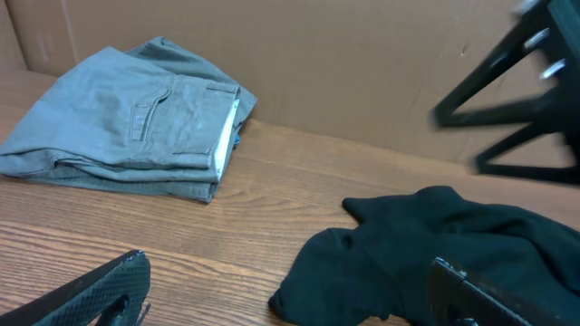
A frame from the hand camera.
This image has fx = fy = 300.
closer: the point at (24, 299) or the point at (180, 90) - the point at (24, 299)
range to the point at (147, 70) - 47.9 cm
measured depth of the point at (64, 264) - 25.6 cm
